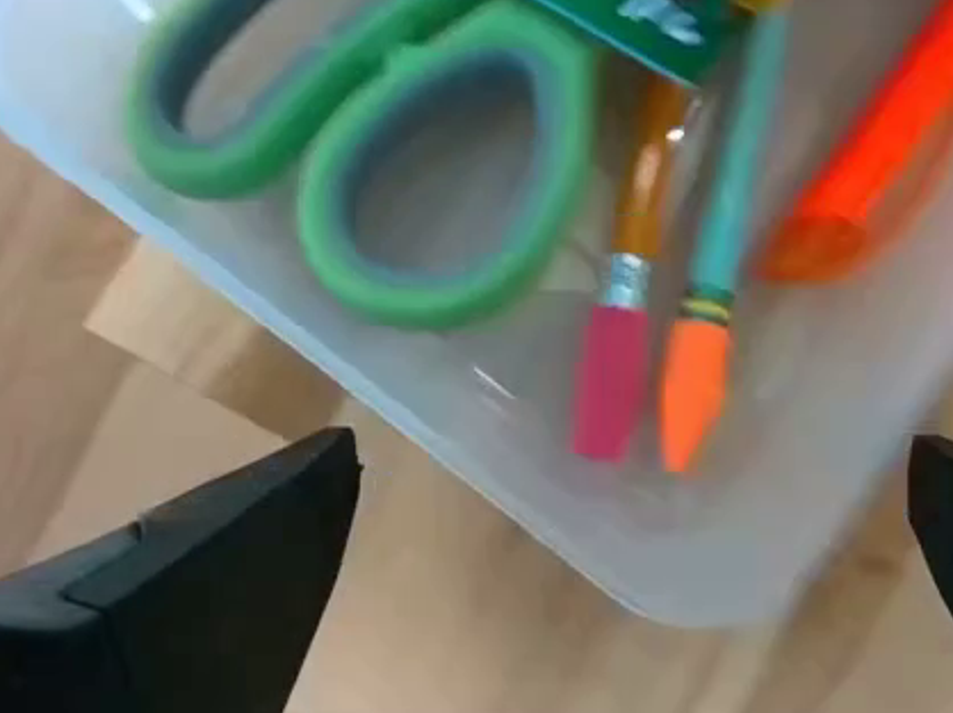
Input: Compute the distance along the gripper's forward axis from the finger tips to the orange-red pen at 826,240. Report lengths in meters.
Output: 0.030 m forward.
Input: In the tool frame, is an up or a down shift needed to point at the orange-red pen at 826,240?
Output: Shift up.
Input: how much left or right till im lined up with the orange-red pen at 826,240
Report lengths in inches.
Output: Just about 1.3 in right.
